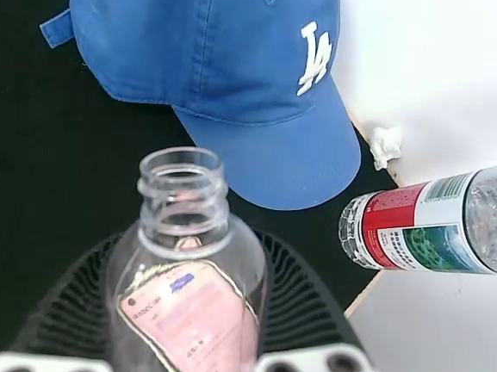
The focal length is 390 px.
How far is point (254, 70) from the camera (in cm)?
22.4
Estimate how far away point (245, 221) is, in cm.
29.1
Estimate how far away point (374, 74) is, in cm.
33.4
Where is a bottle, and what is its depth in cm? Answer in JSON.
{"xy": [437, 226], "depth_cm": 22.3}
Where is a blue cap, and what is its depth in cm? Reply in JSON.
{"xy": [237, 55], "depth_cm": 21.6}
